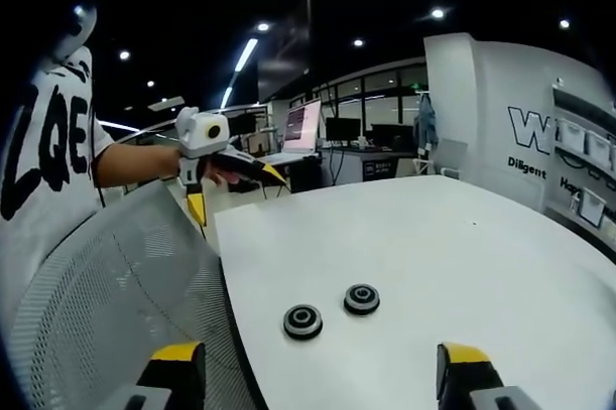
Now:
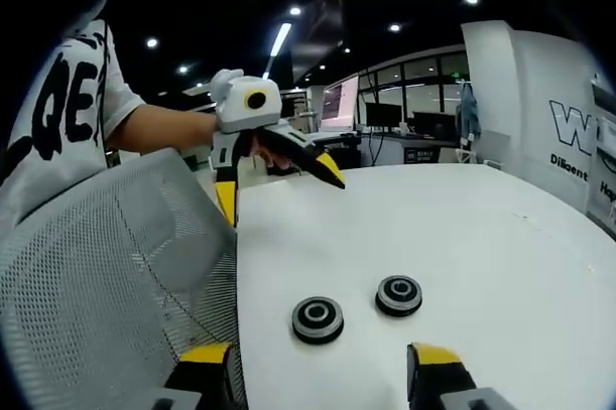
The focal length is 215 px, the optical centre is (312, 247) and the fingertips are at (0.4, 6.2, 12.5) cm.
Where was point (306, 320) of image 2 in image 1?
[295, 322]
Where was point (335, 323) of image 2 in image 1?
[316, 323]
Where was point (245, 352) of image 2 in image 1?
[250, 351]
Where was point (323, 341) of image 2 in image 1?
[308, 336]
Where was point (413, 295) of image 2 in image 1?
[372, 298]
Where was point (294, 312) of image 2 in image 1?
[285, 317]
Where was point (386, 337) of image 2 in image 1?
[355, 331]
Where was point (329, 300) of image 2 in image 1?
[310, 307]
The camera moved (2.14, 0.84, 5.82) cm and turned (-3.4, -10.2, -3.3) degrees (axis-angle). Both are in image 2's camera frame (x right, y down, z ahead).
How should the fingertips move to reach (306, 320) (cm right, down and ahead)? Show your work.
Match in image 1: (295, 322)
Lens distortion: small
With the camera's turn undone = (295, 322) rotated by (3.4, 10.2, 3.3) degrees = (329, 308)
Parallax in x = 329 - 306 = 23 px
Pixels from centre = 329 - 312 = 17 px
Depth = (focal length · move right - pixels from centre · move ahead) / parallax = (215 · 2.14 - 17 · 5.82) / 23 = (460.1 - 98.94) / 23 = 361.16 / 23 = 15.7 cm
Right of the camera ≈ -0.5 cm
Down from the camera ≈ 5.6 cm
From the fingertips = (right, down, depth) - fingertips = (-0.5, 5.6, 15.7) - (0.4, 6.2, 12.5) = (-0.9, -0.6, 3.2) cm
Between the fingers? no
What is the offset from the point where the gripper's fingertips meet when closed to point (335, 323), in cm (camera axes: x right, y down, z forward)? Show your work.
Match in image 1: (316, 323)
Lens distortion: small
With the camera's turn undone = (316, 323) rotated by (3.4, 10.2, 3.3) degrees = (350, 311)
Parallax in x = 350 - 335 = 15 px
Pixels from centre = 350 - 312 = 38 px
Depth = (focal length · move right - pixels from centre · move ahead) / parallax = (215 · 2.14 - 38 · 5.82) / 15 = (460.1 - 221.16) / 15 = 238.94 / 15 = 15.9 cm
Right of the camera ≈ 1.7 cm
Down from the camera ≈ 6.0 cm
From the fingertips = (right, down, depth) - fingertips = (1.7, 6.0, 15.9) - (0.4, 6.2, 12.5) = (1.3, -0.2, 3.4) cm
Between the fingers? no
